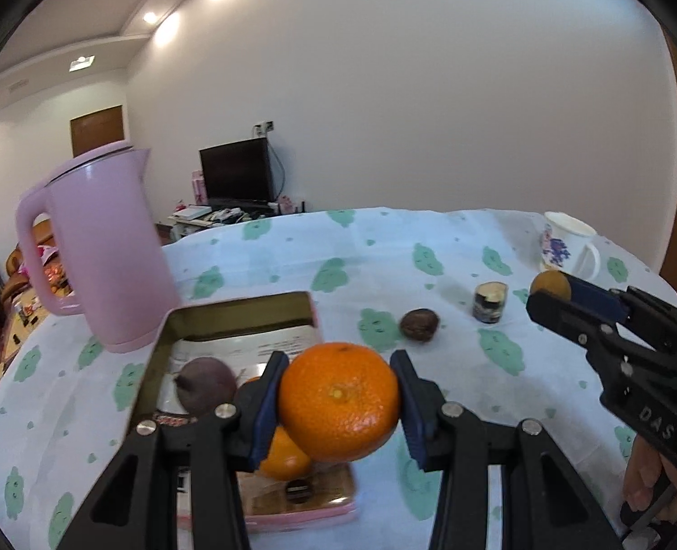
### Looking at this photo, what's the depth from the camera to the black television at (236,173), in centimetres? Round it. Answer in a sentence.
The distance between the lens and the black television at (236,173) is 178 centimetres.

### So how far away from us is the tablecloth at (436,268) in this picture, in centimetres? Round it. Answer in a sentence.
The range from the camera to the tablecloth at (436,268) is 39 centimetres.

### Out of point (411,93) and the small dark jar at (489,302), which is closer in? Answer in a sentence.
Of the small dark jar at (489,302) and point (411,93), the one nearer the lens is the small dark jar at (489,302).

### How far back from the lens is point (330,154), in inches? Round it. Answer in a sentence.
The depth of point (330,154) is 59 inches.

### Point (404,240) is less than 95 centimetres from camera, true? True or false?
true

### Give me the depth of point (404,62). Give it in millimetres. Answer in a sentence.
Seen from the camera, point (404,62) lies at a depth of 1047 millimetres.

